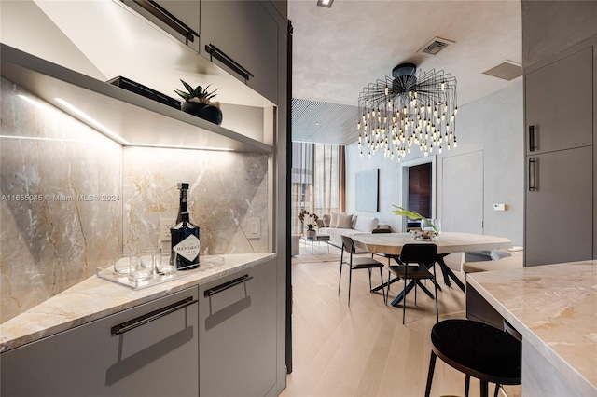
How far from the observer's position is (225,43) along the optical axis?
1221 mm

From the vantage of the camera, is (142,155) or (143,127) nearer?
(143,127)

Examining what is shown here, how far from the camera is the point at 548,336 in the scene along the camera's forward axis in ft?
1.93

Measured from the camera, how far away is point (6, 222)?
697 mm

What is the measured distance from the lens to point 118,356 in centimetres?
81

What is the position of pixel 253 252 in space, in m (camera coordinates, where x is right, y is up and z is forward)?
(-0.27, -0.31, 1.58)

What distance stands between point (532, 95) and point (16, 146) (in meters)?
3.02

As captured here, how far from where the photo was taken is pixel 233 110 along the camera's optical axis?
164 cm

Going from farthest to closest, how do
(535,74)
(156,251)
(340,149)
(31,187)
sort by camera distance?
(340,149) > (535,74) > (156,251) > (31,187)

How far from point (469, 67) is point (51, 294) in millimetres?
4351

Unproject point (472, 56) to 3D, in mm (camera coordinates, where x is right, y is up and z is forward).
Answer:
(2022, 1653, 3129)

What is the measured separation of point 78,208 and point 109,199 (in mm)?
214

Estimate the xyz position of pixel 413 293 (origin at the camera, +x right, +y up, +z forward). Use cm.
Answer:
(152, -125, 354)

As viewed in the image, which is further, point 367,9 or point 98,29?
point 367,9

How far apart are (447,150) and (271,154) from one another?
4439 mm

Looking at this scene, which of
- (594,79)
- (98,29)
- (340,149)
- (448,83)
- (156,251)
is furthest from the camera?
(340,149)

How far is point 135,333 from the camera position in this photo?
85 cm

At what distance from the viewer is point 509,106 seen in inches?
155

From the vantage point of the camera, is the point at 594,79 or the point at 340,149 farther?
the point at 340,149

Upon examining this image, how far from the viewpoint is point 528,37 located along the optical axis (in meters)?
2.13

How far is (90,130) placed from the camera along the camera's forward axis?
1.09 m

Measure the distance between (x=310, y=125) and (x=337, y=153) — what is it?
2988 mm

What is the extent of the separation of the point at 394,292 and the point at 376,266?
0.57 meters
